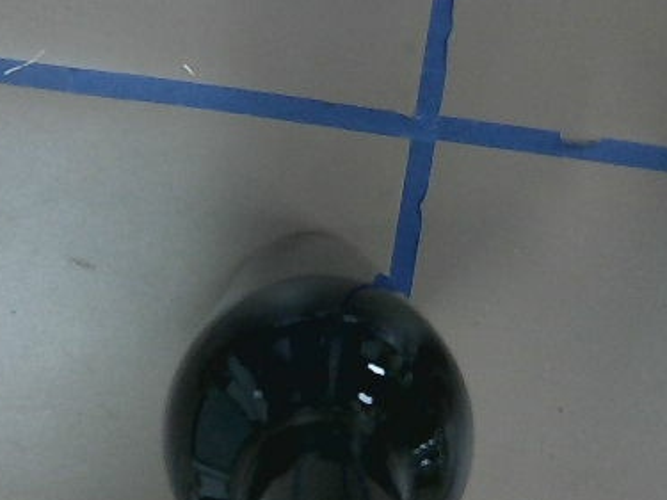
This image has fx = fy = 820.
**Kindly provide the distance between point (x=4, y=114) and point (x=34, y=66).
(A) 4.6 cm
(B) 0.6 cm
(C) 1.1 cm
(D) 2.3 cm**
D

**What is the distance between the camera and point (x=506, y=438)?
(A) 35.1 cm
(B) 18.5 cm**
A

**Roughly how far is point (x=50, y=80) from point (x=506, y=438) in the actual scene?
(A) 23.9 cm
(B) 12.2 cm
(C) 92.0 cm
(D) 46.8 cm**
A

